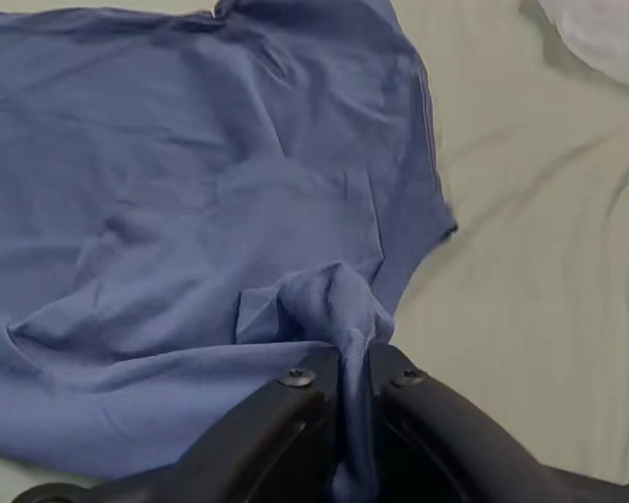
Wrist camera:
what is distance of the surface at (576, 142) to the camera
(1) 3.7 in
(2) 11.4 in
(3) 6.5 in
2
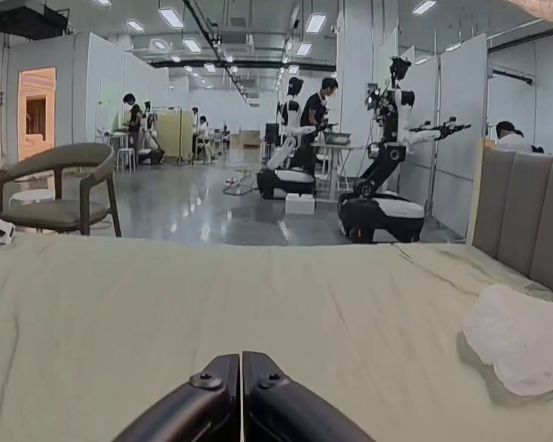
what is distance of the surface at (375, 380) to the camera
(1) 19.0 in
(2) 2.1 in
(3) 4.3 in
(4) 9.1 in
1
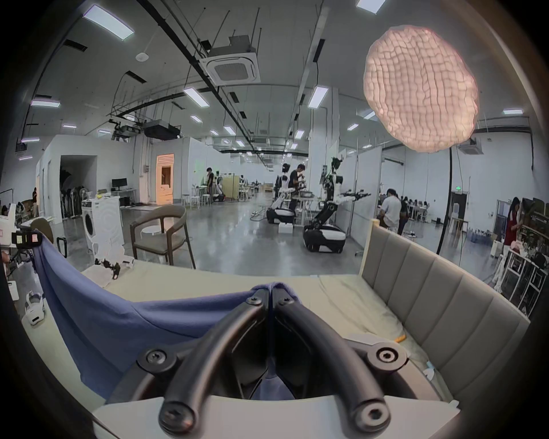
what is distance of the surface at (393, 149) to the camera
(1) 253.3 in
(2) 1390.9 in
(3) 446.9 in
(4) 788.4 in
1
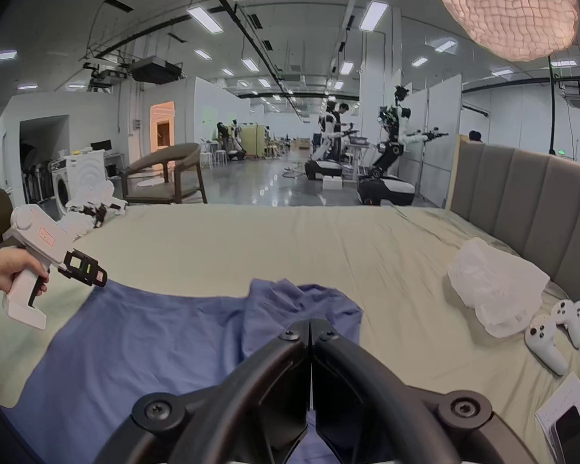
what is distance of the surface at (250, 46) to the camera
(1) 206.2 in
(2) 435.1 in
1
